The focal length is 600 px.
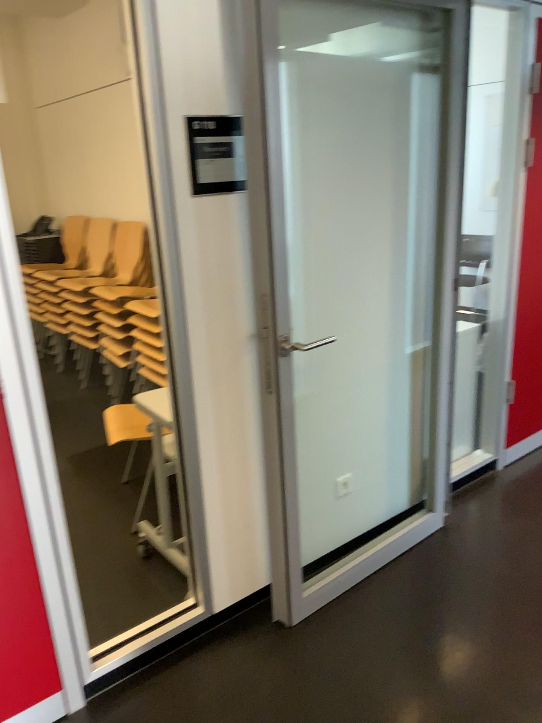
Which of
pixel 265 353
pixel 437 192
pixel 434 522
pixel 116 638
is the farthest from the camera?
pixel 434 522

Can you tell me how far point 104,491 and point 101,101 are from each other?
9.11 feet

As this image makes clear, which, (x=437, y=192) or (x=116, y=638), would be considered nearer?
(x=116, y=638)

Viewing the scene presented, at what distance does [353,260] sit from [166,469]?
1.02m

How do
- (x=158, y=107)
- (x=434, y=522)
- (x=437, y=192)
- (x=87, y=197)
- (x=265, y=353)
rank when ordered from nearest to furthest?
(x=158, y=107), (x=265, y=353), (x=437, y=192), (x=434, y=522), (x=87, y=197)

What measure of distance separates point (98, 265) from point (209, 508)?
112 inches

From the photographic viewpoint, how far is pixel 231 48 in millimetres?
1673

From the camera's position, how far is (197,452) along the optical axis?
6.35 ft

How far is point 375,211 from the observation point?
2223mm

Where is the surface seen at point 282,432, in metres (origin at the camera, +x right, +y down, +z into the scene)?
(0.04, 0.26, 1.99)

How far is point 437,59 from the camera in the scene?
85.0 inches

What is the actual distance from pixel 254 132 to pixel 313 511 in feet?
4.68

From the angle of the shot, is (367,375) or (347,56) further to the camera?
(367,375)

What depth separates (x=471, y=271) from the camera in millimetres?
2861

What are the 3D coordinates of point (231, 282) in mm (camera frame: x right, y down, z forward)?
(-120, -222, 1877)

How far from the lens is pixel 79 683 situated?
6.00ft

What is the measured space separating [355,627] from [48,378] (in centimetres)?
227

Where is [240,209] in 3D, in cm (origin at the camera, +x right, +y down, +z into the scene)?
(-9, -42, 174)

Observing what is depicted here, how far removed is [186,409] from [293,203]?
752 mm

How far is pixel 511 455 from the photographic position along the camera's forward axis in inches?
124

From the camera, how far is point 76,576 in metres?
2.45

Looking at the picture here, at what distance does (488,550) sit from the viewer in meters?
2.49
